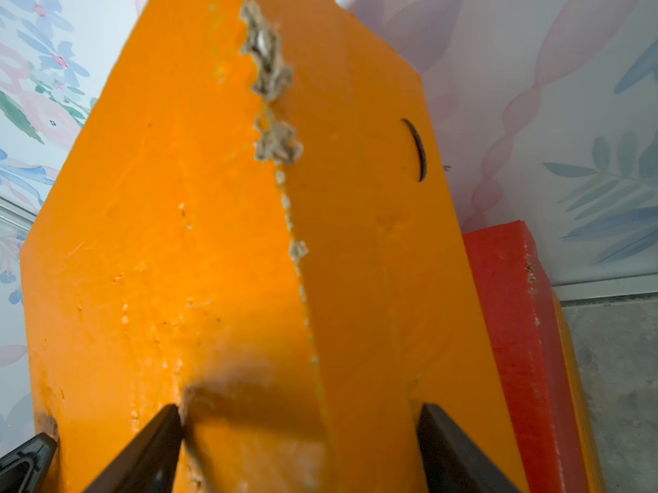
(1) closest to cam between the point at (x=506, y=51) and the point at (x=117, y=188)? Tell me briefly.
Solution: It's the point at (x=117, y=188).
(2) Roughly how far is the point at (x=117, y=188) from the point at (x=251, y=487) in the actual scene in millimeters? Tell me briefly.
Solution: They're about 109mm apart.
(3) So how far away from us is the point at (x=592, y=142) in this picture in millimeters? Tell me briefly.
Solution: It's roughly 292mm from the lens.
